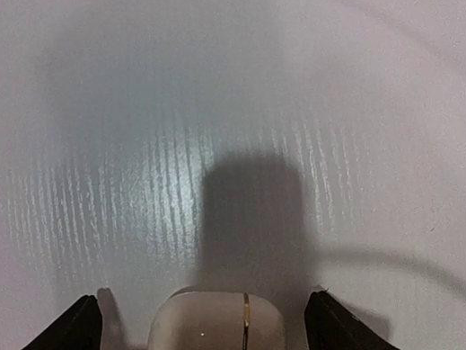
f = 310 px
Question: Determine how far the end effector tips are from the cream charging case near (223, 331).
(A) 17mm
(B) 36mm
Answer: (A)

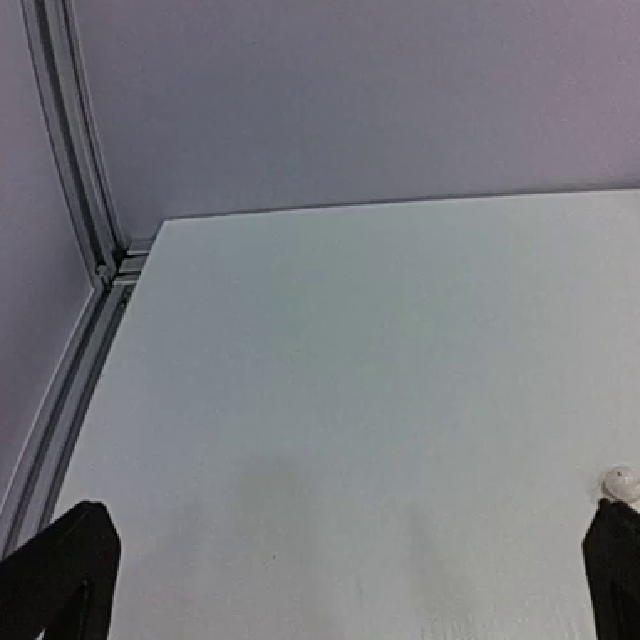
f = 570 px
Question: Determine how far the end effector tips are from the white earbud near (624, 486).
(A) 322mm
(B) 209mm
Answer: (B)

